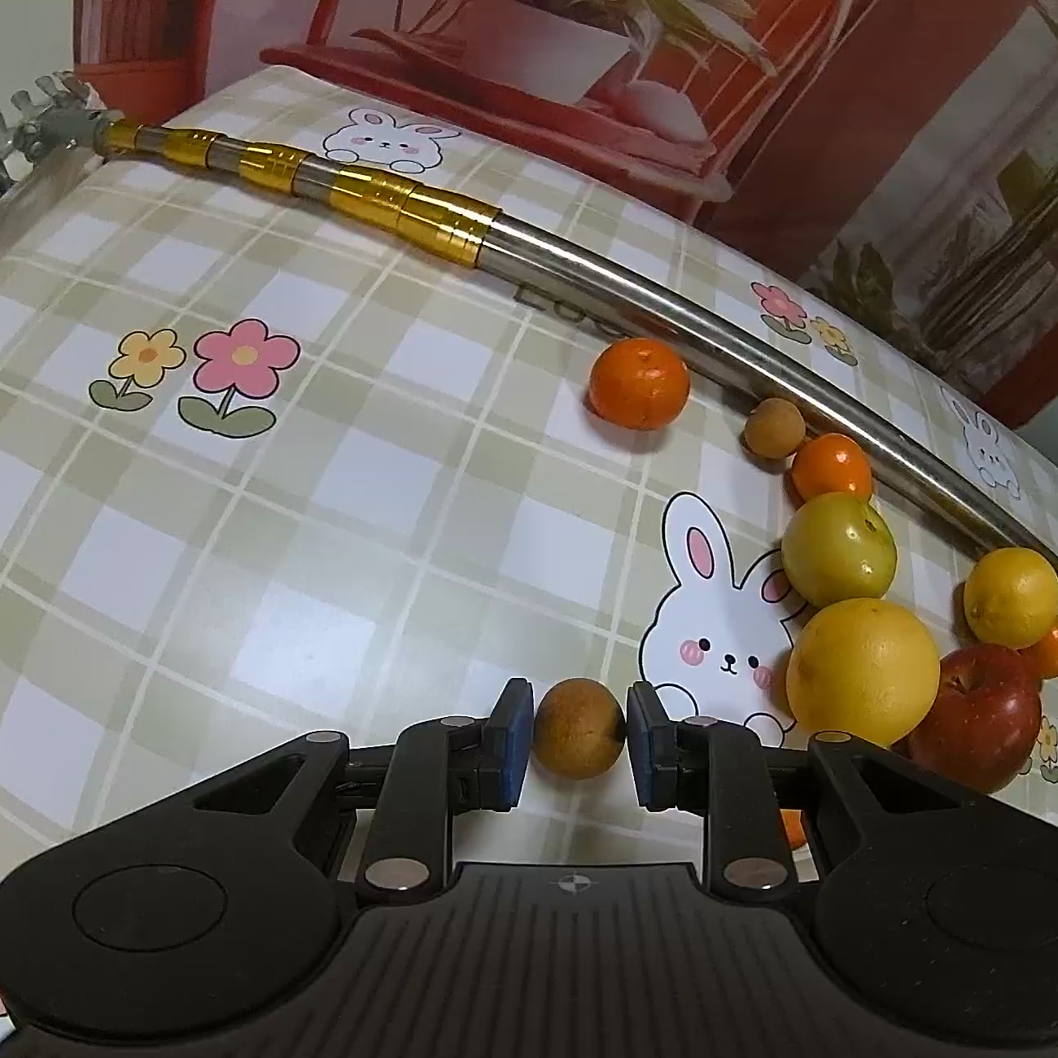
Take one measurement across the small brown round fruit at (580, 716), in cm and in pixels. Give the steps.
Actual size ≈ 2.6 cm
Endpoints: (575, 781), (584, 678)
Size in pixels = sqrt((584 - 575)^2 + (781 - 678)^2) = 103 px
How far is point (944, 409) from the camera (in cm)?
38.0
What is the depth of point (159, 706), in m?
0.136
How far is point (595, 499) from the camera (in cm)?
22.2
